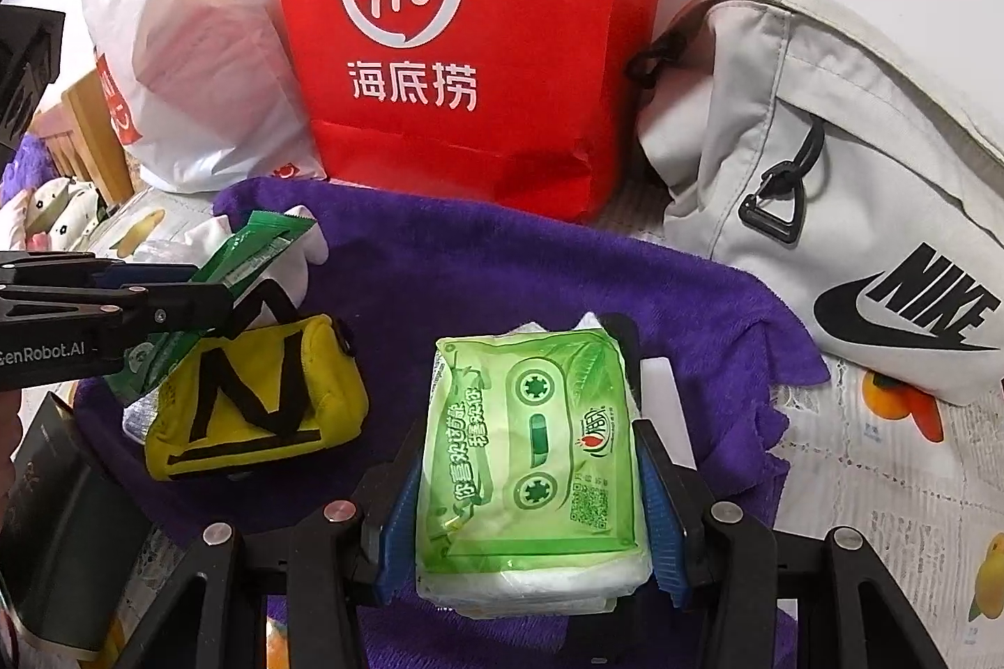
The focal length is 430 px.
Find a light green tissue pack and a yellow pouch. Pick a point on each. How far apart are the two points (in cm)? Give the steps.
Light green tissue pack: at (530, 466), depth ≈ 9.6 cm
Yellow pouch: at (266, 394), depth ≈ 15.6 cm
Difference in the image plane ≈ 11.3 cm
Depth difference = 15.6 − 9.6 = 6.0 cm
Total distance = √(difference in the image plane² + depth difference²) = √(11.3² + 6.0²) = 12.8 cm
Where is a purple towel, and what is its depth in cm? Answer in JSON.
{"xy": [413, 271], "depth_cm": 23.7}
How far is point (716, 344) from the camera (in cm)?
19.1
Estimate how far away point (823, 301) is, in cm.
18.8
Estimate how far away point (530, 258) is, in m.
0.227
